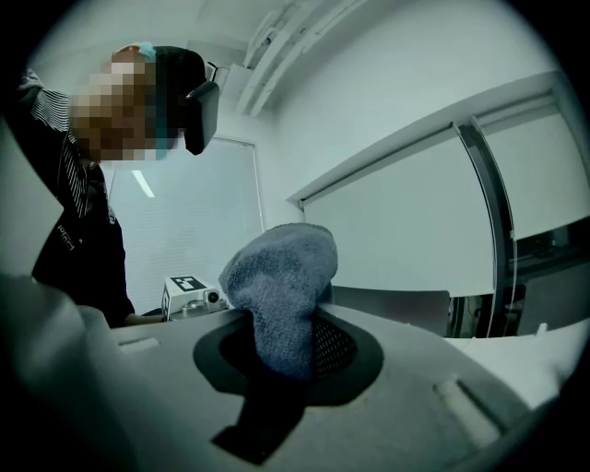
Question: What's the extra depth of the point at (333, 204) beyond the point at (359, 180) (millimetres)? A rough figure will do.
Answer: 173 mm

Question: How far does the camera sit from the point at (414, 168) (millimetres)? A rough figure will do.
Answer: 550 mm

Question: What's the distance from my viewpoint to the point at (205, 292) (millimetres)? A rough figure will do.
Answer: 204 mm

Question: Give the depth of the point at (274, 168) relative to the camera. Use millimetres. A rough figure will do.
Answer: 1189 mm

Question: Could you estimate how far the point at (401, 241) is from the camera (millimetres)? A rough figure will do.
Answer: 638 mm

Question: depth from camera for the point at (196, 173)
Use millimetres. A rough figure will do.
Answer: 847 mm

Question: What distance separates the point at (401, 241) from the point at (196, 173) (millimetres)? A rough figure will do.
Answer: 1379 mm

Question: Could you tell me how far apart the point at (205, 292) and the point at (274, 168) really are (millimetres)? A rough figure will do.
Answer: 1207 mm

